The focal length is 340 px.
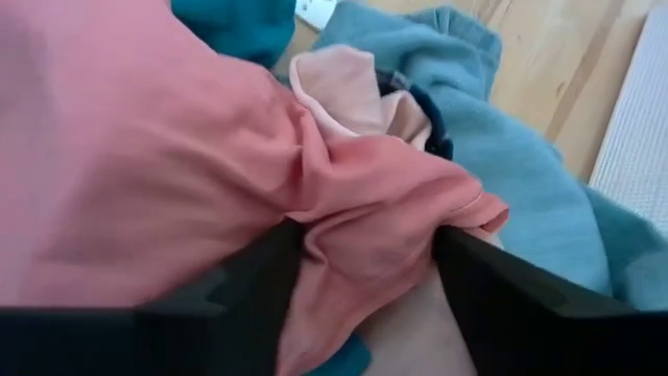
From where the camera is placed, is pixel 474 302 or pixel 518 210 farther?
pixel 518 210

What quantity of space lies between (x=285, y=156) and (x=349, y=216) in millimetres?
27

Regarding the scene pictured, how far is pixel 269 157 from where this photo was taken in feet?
0.338

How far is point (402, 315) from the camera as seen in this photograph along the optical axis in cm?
11.0

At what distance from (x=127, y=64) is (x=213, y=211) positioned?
47 mm

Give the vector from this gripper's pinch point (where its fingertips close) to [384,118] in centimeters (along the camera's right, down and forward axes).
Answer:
(0.9, -4.5, 1.8)

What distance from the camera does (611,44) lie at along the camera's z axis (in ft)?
1.031

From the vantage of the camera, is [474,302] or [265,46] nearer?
[474,302]

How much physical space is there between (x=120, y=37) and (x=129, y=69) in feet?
0.042

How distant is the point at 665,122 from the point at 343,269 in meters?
0.316

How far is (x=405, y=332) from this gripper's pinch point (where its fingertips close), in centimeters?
3.1

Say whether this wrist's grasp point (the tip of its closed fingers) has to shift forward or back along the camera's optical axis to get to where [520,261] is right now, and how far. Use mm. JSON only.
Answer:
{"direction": "back", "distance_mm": 32}

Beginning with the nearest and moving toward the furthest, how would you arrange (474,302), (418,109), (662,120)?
(474,302) → (418,109) → (662,120)

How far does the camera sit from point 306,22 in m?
0.222

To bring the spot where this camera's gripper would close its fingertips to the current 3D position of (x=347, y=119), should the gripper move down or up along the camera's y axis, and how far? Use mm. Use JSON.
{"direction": "up", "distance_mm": 44}

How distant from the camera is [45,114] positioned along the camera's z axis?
89 mm

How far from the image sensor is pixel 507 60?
0.274 metres

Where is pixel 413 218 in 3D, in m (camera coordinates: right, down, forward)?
(0.024, 0.009, 0.100)

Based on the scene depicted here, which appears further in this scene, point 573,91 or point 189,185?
point 573,91

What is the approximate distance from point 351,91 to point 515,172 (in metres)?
0.108

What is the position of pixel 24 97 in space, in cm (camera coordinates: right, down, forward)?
(-8.7, -2.5, 9.4)

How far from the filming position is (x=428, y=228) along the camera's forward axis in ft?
0.329

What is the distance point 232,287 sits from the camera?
6.5 cm

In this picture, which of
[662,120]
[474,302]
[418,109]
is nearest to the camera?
[474,302]

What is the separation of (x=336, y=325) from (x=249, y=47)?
0.138 metres

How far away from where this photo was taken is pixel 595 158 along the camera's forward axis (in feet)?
0.968

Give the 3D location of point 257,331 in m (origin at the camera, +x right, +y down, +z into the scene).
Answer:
(-0.016, 0.031, 0.072)
